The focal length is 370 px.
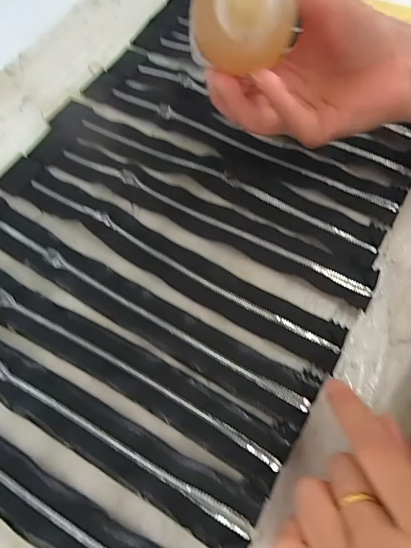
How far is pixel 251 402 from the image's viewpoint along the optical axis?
22.8cm

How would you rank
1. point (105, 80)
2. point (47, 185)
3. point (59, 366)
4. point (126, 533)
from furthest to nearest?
point (105, 80) > point (47, 185) > point (59, 366) > point (126, 533)

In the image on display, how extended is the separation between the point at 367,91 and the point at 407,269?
0.122m

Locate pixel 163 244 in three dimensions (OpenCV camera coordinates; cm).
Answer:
(-3.1, -2.2, 27.9)

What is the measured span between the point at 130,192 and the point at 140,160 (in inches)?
1.41

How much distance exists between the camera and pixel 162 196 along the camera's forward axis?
29.6 cm

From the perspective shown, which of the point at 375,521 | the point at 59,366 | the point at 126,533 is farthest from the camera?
the point at 59,366

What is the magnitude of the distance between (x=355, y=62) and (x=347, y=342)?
0.581 feet

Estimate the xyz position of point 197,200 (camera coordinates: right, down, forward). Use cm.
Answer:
(-0.6, -5.8, 29.4)

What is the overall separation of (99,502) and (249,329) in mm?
133

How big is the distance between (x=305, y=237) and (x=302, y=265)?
23mm

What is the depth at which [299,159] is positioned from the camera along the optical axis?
0.304 meters

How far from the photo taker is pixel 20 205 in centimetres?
29.4

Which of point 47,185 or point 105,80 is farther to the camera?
point 105,80

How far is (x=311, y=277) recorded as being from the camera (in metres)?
0.261

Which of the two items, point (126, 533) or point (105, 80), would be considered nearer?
point (126, 533)

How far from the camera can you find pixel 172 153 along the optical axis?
12.33 inches

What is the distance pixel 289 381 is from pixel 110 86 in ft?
0.994

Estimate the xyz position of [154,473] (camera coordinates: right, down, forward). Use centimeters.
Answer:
(-2.9, 11.4, 21.4)

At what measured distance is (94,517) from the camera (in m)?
0.207

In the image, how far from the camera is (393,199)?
28.7 cm

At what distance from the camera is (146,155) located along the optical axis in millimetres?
316

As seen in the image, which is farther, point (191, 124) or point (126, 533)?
point (191, 124)
